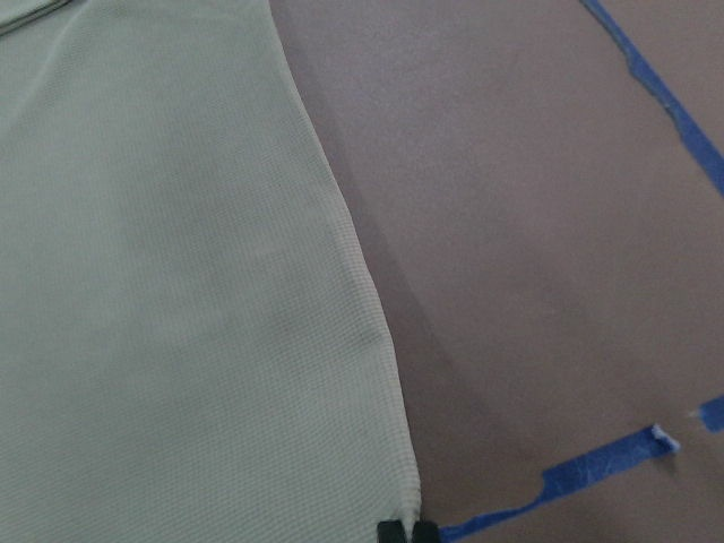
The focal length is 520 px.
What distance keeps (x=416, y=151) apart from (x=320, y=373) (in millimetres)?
111

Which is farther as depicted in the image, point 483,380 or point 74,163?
point 74,163

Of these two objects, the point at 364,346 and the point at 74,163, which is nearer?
the point at 364,346

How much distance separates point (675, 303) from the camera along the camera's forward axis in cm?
19.9

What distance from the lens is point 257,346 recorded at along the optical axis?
0.725 ft

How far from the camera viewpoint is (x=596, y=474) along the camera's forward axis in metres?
0.184

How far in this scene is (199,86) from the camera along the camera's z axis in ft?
0.920

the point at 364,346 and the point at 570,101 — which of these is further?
the point at 570,101

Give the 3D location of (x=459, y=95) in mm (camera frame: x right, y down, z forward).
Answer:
(46, -83, 250)

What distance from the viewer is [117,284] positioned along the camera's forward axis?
242mm

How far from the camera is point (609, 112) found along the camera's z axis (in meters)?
0.233

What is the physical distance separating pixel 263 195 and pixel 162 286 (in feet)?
0.205

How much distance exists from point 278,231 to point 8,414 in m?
0.143

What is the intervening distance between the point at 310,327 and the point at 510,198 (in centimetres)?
10.2

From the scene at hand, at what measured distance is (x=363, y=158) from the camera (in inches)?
9.71

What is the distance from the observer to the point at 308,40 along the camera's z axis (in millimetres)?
279

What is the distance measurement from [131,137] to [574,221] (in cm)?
22.1

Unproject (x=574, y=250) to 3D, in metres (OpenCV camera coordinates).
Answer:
(0.086, -0.008, 0.214)

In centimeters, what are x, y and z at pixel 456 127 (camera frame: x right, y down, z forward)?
(4.3, -6.7, 24.4)

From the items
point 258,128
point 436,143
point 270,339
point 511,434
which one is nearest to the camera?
point 511,434

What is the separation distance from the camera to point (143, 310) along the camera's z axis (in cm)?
23.6

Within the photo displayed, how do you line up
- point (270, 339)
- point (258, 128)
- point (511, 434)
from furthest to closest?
point (258, 128)
point (270, 339)
point (511, 434)

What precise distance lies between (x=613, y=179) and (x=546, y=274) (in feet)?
0.171
